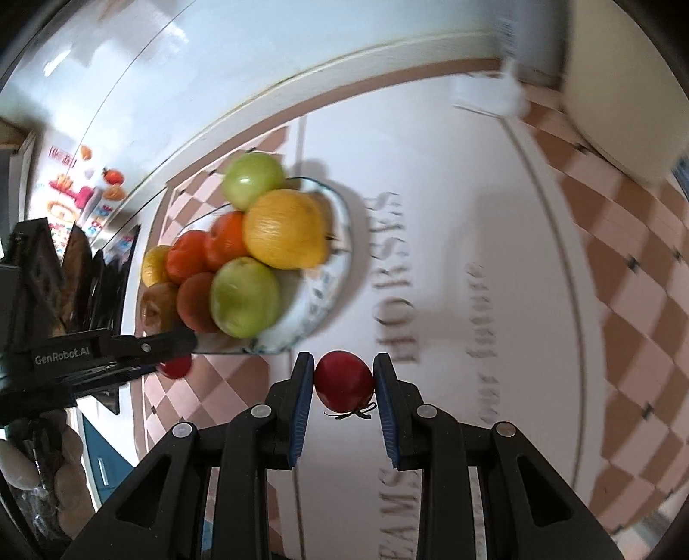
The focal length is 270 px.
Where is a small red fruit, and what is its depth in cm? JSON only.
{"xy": [343, 380], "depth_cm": 11.0}
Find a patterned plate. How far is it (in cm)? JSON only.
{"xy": [309, 292], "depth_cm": 21.0}
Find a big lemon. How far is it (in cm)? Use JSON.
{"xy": [283, 224], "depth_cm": 17.1}
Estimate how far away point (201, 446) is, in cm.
6.2
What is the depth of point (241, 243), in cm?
20.3
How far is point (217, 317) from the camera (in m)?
0.181
